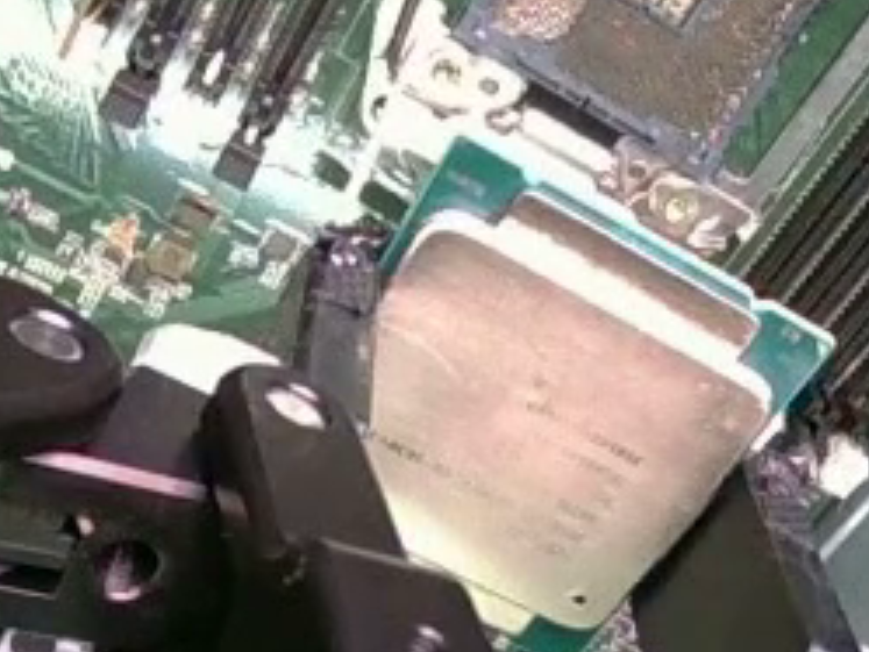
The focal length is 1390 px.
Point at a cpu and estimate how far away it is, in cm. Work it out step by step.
Location: (553, 402)
Edge pixels: (375, 312), (702, 506)
Span in the image = √((702 − 375)² + (506 − 312)²) = 380 px
True span ≈ 4.2 cm
Distance from the camera = focal length × true span / span in the image = 1390 × 4.2 / 380 = 15.4 cm
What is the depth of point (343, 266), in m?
0.142
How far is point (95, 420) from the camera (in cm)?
10.6
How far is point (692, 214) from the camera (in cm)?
24.4
